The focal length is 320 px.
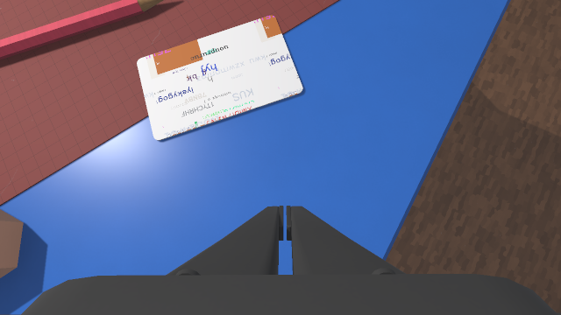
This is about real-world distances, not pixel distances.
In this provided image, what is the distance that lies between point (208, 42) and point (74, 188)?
4.32 inches

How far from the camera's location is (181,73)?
18.3cm

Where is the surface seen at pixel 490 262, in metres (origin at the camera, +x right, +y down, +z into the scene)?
(0.462, 0.230, 0.702)

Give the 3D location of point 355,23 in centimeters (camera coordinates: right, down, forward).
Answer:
(4.4, -7.8, 18.5)

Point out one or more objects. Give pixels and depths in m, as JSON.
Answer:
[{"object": "card", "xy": [217, 77], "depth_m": 0.181}, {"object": "pencil", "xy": [73, 26], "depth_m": 0.189}]

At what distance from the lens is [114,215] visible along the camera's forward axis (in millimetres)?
166

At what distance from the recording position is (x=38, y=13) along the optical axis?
0.20 metres

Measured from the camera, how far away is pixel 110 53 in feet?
0.63

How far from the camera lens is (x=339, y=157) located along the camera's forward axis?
0.17 metres

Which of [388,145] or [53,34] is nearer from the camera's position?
[388,145]

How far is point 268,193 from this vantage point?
0.534ft

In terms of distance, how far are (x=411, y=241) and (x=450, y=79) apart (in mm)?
636

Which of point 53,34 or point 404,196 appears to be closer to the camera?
point 404,196

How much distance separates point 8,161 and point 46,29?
3.14 inches

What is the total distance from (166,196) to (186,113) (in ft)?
0.15

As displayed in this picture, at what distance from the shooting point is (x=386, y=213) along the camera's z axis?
156 millimetres

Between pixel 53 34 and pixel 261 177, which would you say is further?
pixel 53 34

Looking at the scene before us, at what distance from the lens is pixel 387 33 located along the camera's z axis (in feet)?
0.60
